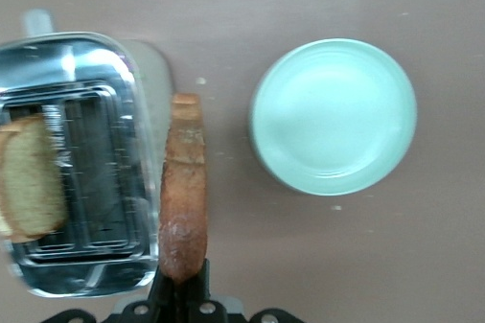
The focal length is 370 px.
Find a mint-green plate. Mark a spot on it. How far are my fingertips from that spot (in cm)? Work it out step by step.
Where the fingertips would meet: at (183, 279), depth ≈ 16.4 cm
Mint-green plate: at (334, 108), depth ≈ 47.8 cm
Forward = object depth − fingertip depth = 47.8 − 16.4 = 31.4 cm
Right of the fingertips ≈ 17.5 cm
Down from the fingertips ≈ -10.1 cm
Total distance = √(forward² + right² + down²) = √(31.4² + 17.5² + (-10.1)²) = 37.3 cm
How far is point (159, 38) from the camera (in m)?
0.481
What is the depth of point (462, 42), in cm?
45.8
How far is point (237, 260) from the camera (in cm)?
53.8
